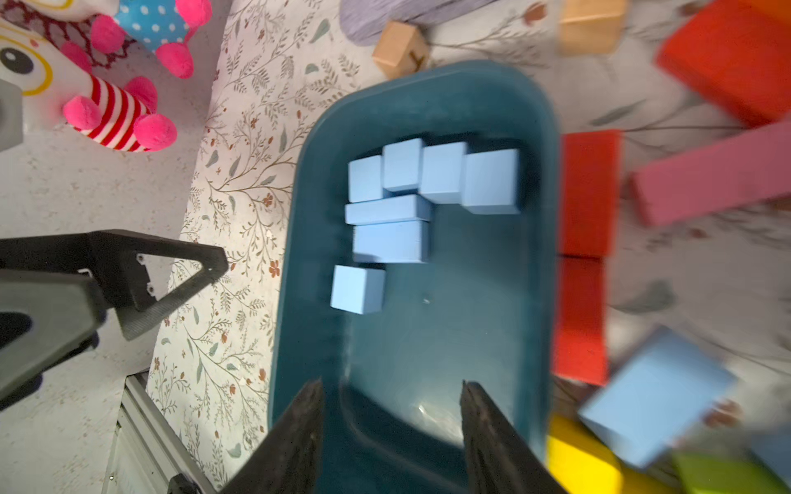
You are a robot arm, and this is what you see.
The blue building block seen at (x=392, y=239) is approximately 2.8 cm in width.
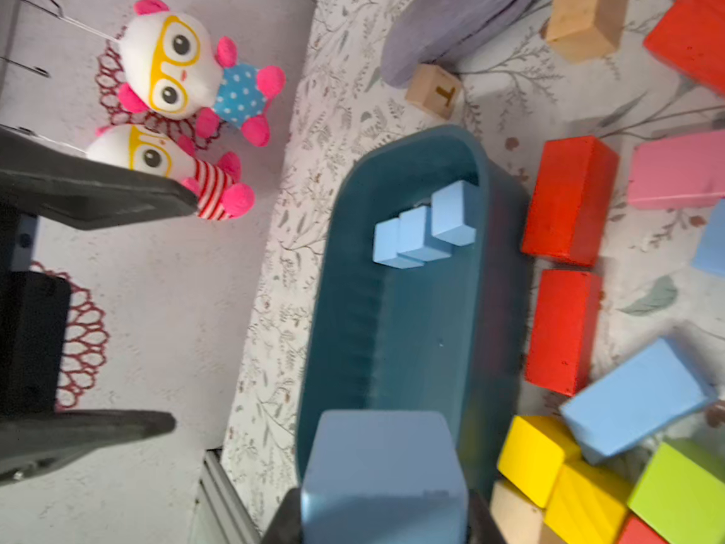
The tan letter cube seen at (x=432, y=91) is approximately 4.0 cm in width.
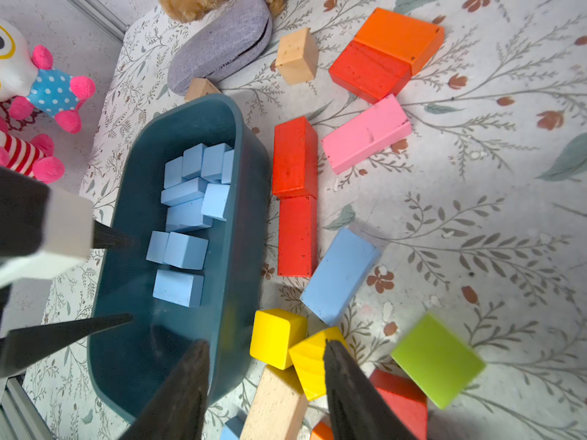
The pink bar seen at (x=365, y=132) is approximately 3.0 cm in width.
